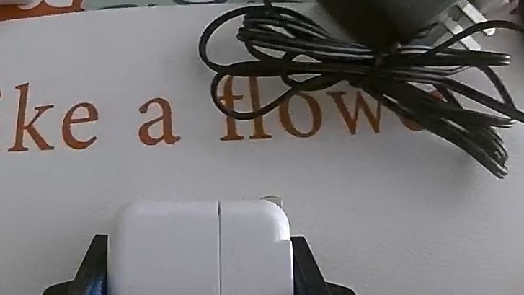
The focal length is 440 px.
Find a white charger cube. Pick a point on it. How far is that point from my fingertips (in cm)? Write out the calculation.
Where the fingertips would meet: at (197, 252), depth: about 13.1 cm
White charger cube: at (200, 289), depth: about 9.6 cm
Ahead = object depth - fingertip depth = 9.6 - 13.1 = -3.5 cm
Right of the fingertips: about 0.1 cm
Down from the fingertips: about -0.1 cm
Distance = sqrt(ahead^2 + right^2 + down^2) = sqrt((-3.5)^2 + 0.1^2 + (-0.1)^2) = 3.5 cm
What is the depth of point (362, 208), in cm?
13.5
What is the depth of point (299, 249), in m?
0.106
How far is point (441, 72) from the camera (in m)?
0.134
